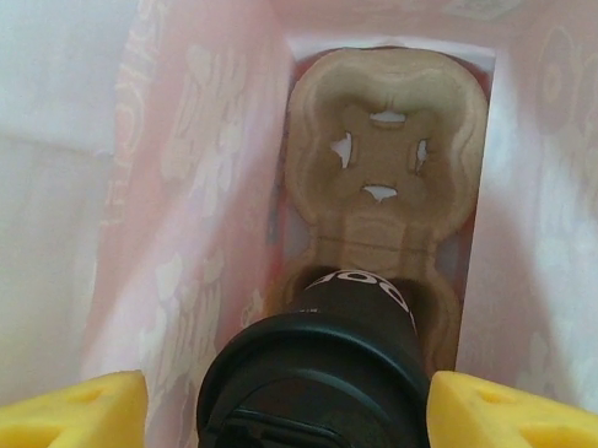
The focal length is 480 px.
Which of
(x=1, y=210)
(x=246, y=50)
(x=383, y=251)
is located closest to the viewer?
(x=1, y=210)

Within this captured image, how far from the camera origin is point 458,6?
0.644ft

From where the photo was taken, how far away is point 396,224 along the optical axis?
0.26 m

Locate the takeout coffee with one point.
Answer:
(319, 440)

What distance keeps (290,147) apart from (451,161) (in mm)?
85

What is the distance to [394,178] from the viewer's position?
272 millimetres

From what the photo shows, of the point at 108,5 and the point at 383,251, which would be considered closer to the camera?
the point at 108,5

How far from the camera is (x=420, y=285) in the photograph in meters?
0.26

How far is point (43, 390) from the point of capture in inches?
3.44

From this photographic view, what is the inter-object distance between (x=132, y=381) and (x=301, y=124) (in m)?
0.19

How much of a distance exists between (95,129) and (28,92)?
19 mm

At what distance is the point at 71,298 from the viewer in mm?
92

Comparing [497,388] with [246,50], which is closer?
[497,388]

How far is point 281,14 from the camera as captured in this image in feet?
0.69

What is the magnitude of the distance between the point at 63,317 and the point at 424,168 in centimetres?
21.7

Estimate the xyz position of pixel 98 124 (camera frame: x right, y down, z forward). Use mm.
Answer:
(-39, -20, 92)

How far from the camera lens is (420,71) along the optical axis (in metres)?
0.24

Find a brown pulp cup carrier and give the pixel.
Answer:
(387,182)

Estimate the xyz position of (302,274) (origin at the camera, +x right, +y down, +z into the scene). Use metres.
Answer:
(0.002, 0.028, 0.267)

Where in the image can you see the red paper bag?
(195, 169)
